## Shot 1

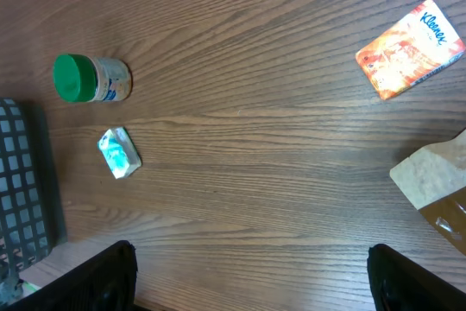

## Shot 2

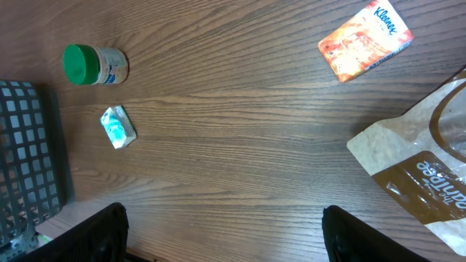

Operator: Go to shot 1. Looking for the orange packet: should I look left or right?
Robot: right
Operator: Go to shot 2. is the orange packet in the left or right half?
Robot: right
